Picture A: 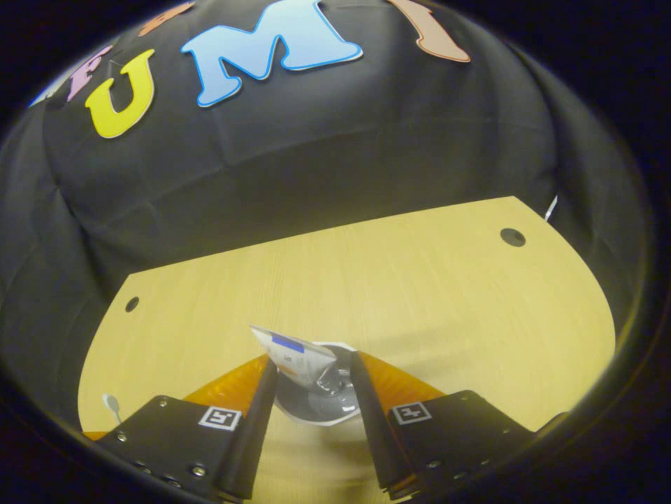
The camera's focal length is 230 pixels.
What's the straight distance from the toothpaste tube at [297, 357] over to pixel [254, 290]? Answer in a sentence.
The Euclidean distance from the toothpaste tube at [297, 357] to pixel [254, 290] measures 0.285 meters.
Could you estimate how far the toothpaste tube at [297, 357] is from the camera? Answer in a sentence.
The camera is separated from the toothpaste tube at [297, 357] by 0.104 meters.
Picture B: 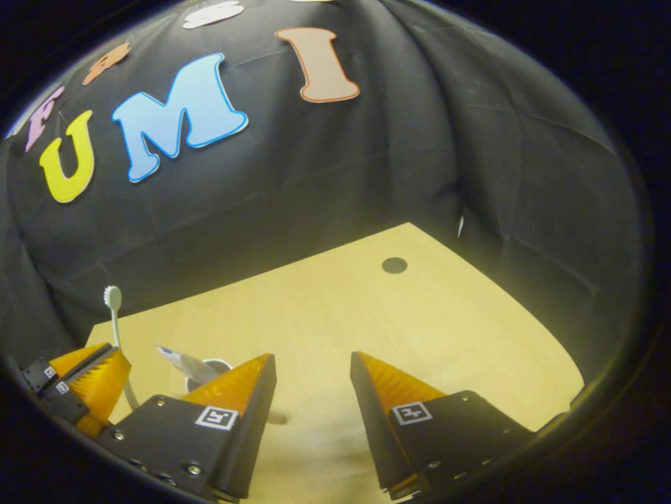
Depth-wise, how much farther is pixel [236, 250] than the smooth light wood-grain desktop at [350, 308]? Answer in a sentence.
Pixel [236, 250] sits deeper in the scene than the smooth light wood-grain desktop at [350, 308], by 0.123 meters.
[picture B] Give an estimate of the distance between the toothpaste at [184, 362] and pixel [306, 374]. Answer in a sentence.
From the toothpaste at [184, 362] to pixel [306, 374] it is 0.188 meters.
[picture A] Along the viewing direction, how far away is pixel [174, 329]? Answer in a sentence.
Looking through the camera, pixel [174, 329] is about 0.300 meters away.
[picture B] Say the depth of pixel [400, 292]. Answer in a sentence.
Measured from the camera, pixel [400, 292] is 0.404 meters away.
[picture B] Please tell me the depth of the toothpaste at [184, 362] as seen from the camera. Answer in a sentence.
The distance between the camera and the toothpaste at [184, 362] comes out to 0.163 meters.
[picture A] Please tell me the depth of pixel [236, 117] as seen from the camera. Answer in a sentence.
The depth of pixel [236, 117] is 0.326 meters.
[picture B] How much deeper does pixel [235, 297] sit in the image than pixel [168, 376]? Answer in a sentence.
Behind pixel [168, 376], at a greater camera distance, sits pixel [235, 297], by 0.198 meters.
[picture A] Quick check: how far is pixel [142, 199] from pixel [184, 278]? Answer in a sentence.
From pixel [142, 199] to pixel [184, 278] it is 0.286 meters.
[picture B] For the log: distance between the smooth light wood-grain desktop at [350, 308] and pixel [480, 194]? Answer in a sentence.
Between the smooth light wood-grain desktop at [350, 308] and pixel [480, 194], the distance is 0.481 meters.
